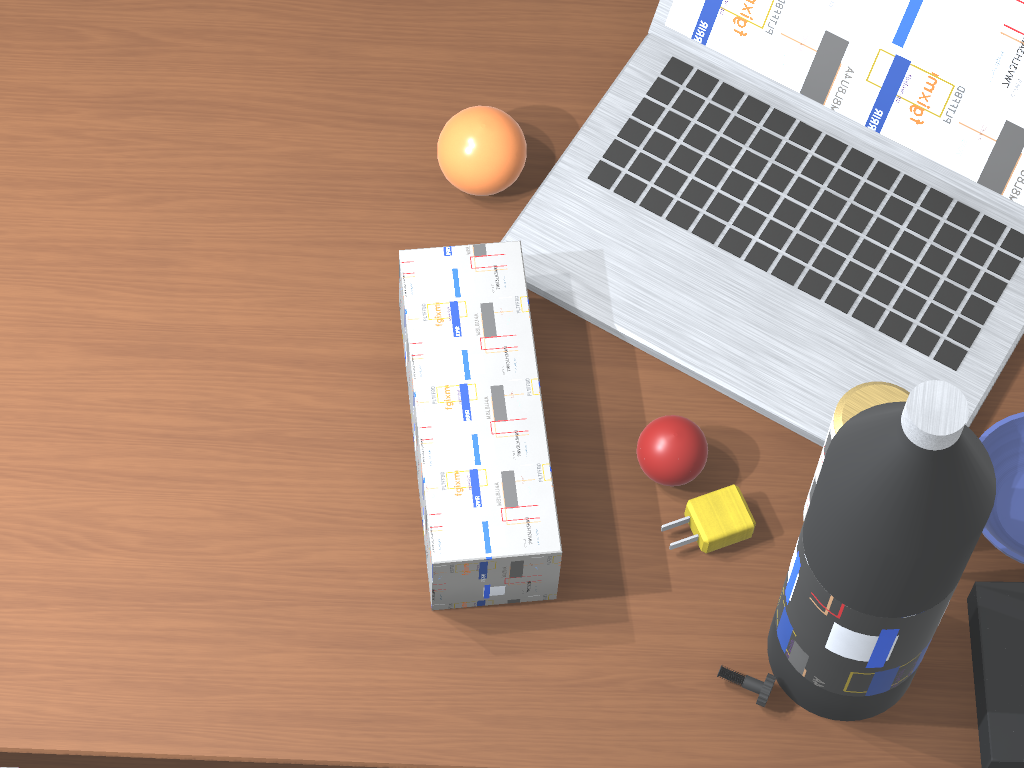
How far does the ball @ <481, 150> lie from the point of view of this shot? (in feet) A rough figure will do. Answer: 5 ft.
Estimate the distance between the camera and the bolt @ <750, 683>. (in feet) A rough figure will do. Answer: 5 ft.
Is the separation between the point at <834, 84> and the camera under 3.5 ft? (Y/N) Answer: N.
